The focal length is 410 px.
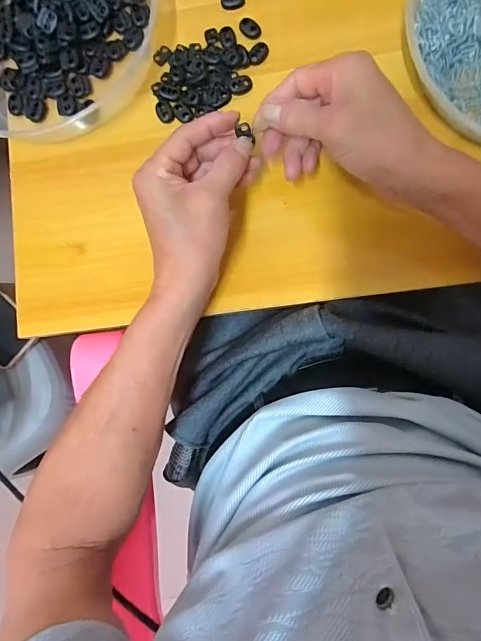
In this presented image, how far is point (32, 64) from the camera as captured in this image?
0.388 m

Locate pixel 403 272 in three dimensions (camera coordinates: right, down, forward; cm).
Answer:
(14.3, -4.2, 35.4)

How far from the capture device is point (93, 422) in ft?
1.018

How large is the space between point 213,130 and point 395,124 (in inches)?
5.06

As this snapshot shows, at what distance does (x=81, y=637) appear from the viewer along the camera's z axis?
0.787 feet

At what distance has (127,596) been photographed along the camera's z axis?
34.3 centimetres

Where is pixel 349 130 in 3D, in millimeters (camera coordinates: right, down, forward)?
(72, -126, 267)

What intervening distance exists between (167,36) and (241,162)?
18.2 centimetres

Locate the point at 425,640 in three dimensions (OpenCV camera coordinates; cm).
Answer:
(7.8, 13.4, 17.2)

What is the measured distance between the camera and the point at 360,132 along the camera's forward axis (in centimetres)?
26.6

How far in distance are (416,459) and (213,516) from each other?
6.12 inches

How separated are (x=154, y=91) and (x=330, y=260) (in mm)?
229

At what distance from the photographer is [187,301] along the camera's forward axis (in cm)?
30.3

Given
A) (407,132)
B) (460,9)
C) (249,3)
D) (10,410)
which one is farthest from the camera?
(10,410)

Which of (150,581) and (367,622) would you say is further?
(150,581)

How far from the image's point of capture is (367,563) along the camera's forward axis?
0.221 metres

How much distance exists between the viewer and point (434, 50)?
1.101 ft

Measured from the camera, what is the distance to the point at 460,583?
0.652 feet

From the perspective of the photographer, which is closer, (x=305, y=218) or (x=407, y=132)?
(x=407, y=132)

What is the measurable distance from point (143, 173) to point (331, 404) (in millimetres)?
225

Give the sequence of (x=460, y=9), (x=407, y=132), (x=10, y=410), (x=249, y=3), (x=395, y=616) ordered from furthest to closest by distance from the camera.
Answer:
(x=10, y=410)
(x=249, y=3)
(x=460, y=9)
(x=407, y=132)
(x=395, y=616)

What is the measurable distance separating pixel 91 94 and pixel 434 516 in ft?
1.455
